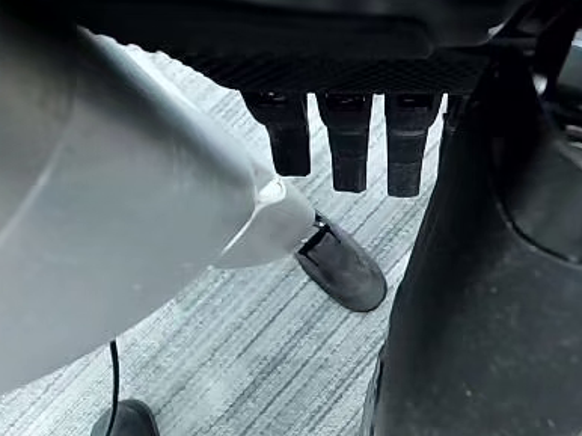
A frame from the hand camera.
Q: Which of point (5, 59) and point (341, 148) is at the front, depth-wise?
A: Point (5, 59)
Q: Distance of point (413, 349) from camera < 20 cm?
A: Yes
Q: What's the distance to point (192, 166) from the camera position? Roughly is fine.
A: 13 cm
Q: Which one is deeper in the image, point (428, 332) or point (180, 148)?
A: Point (180, 148)
